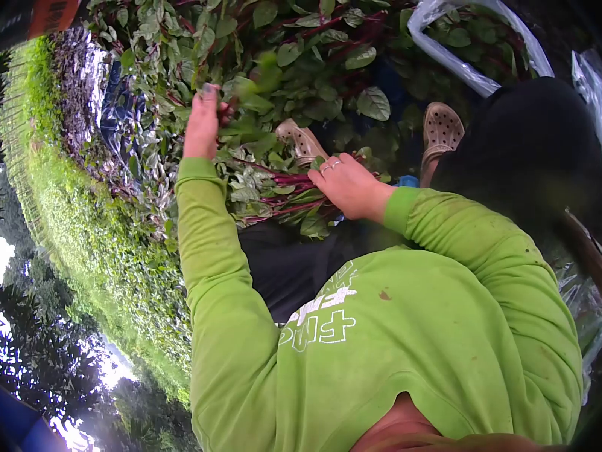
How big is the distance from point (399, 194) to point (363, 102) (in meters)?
0.309

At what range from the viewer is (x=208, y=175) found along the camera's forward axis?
1.077ft

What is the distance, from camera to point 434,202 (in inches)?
10.41

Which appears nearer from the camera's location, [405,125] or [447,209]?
[447,209]

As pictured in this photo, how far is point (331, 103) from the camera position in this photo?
0.516 m

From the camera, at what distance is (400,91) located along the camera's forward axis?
17.51 inches

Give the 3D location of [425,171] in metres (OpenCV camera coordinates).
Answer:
(0.298, -0.130, 0.482)

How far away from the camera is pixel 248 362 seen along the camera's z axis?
0.656 feet

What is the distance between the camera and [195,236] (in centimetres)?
31.1

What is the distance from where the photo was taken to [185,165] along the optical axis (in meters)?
0.320

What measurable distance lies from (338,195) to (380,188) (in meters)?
0.081

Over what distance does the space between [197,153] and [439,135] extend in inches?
19.92

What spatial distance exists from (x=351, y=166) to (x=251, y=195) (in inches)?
10.36

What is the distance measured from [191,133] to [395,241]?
0.370 metres

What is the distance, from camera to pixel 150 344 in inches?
181.33

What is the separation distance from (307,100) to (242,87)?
255 mm

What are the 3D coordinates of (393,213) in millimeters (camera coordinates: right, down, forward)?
(131, -18, 309)

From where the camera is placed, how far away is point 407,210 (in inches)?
11.45

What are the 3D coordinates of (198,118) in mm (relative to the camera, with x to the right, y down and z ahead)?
(-165, -175, 318)
